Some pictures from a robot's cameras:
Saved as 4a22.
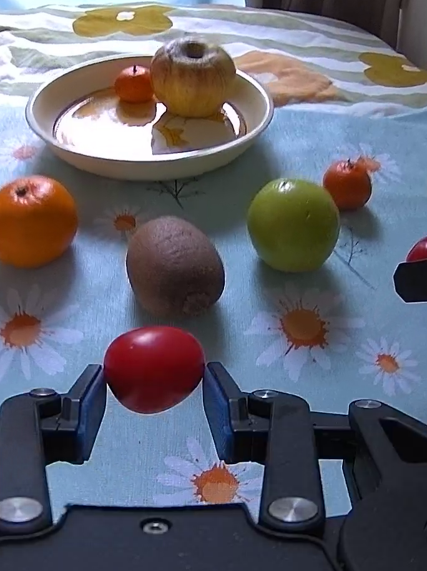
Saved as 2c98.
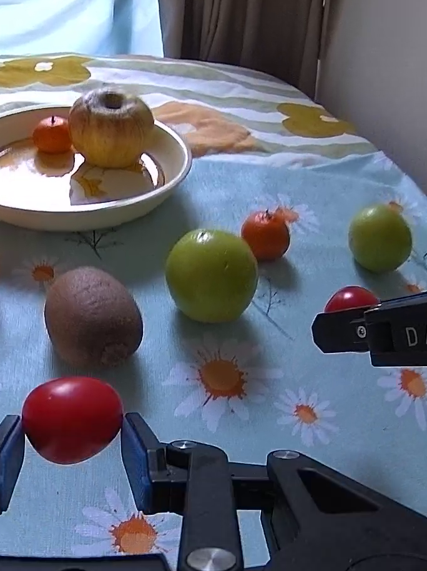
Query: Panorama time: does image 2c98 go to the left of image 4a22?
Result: No
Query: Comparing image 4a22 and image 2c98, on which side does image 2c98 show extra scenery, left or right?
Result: Right
